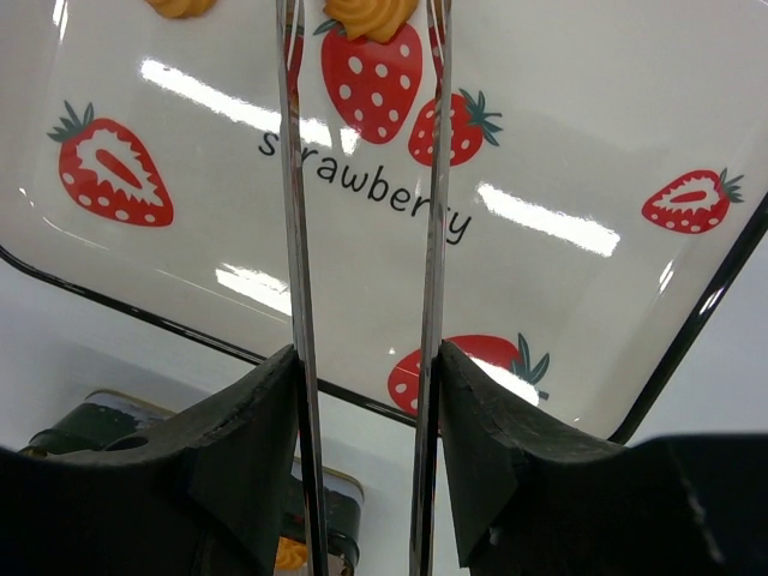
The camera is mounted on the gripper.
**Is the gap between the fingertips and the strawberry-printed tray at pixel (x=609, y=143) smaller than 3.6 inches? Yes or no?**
No.

